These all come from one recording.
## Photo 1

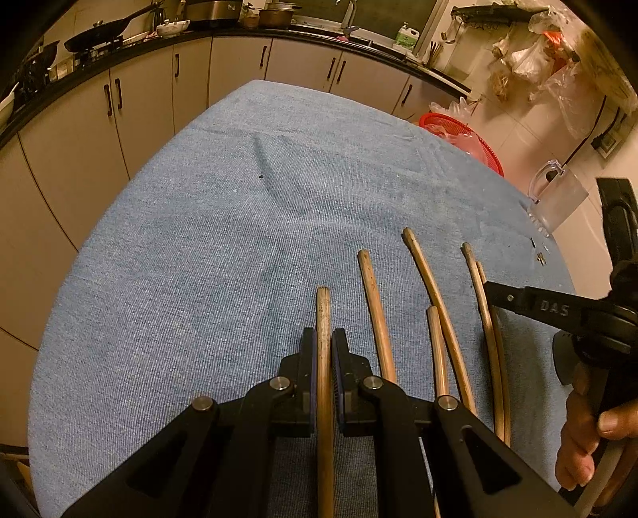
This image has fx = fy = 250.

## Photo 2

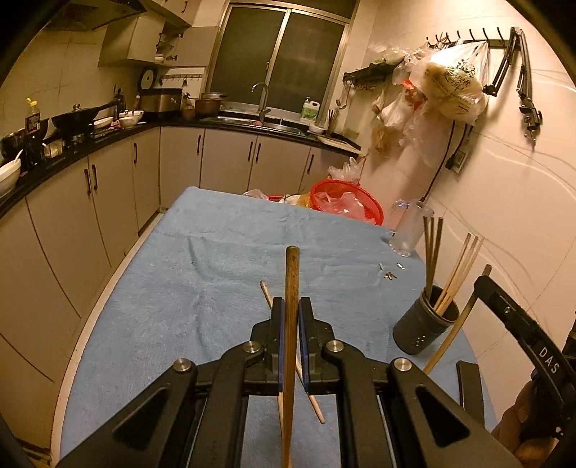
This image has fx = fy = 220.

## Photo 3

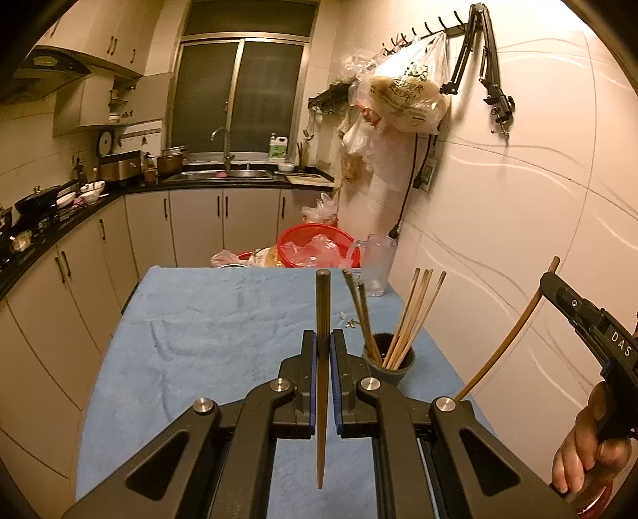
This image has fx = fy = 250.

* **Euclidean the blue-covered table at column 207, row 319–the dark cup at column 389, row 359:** 36.7 cm.
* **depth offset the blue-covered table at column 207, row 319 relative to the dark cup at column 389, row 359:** 10.8 cm.
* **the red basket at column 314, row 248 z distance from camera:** 87.5 cm.
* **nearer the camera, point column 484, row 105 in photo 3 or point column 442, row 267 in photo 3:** Point column 484, row 105 in photo 3.
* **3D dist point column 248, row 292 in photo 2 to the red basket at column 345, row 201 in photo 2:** 57.5 cm.
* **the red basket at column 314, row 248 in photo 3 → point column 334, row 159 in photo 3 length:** 90.2 cm.
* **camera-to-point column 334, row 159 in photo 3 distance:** 148.5 cm.
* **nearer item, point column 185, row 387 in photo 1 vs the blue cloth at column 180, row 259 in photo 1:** Point column 185, row 387 in photo 1.
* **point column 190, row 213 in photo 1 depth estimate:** 14.9 cm.
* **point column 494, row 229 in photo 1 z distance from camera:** 25.6 cm.
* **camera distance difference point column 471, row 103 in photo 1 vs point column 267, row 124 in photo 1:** 61.1 cm.
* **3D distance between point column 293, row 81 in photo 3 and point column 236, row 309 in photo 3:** 203.3 cm.
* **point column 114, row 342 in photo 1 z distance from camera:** 9.4 cm.
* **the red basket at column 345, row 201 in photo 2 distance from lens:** 78.8 cm.
